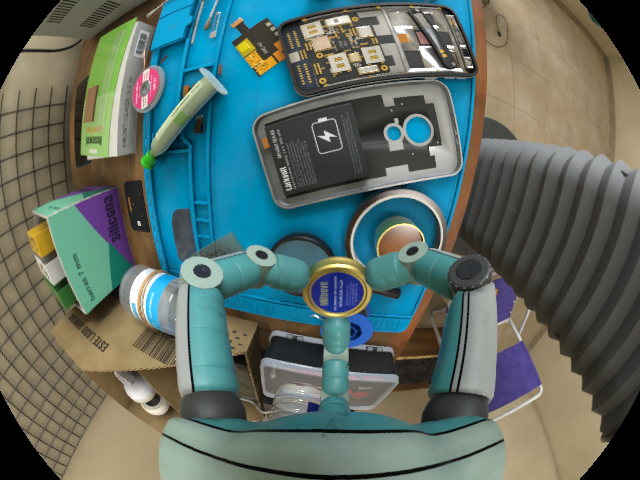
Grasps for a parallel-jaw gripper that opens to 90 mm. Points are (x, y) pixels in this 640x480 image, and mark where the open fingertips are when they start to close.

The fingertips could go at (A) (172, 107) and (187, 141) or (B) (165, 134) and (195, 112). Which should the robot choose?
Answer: A

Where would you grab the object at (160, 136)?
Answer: [[171, 109], [188, 140]]

